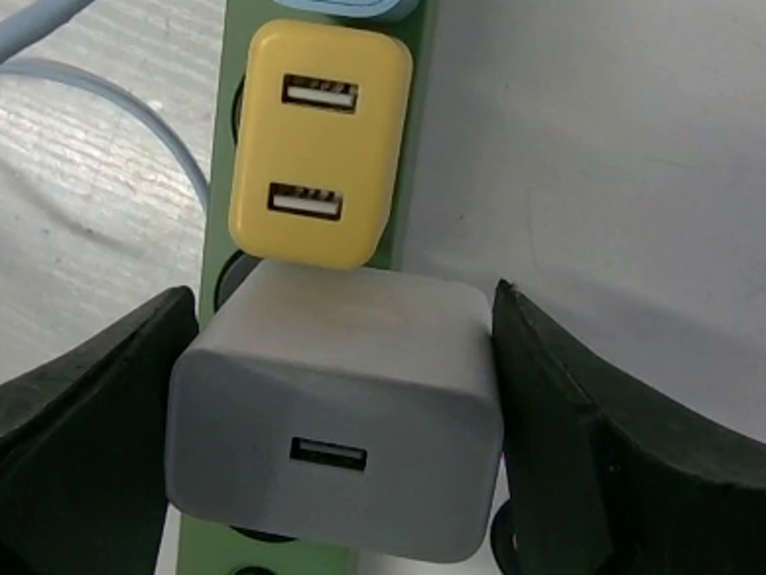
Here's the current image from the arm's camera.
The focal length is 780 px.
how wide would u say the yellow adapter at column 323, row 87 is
26 mm

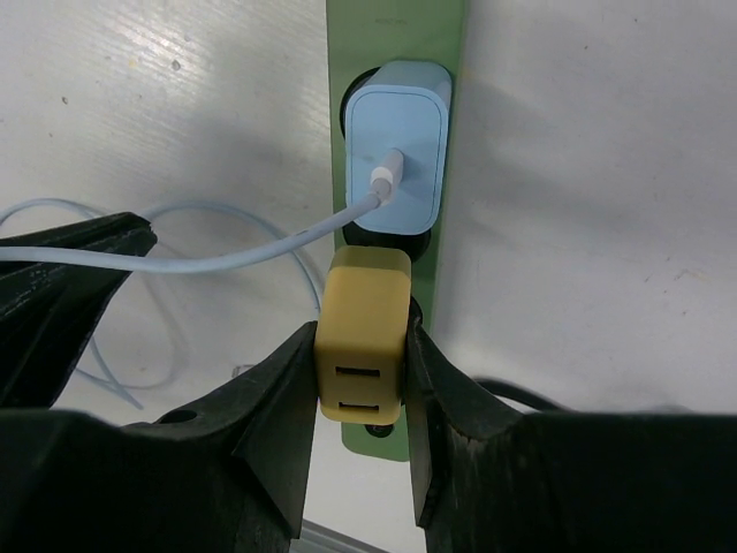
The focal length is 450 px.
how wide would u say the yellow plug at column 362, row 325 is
24 mm

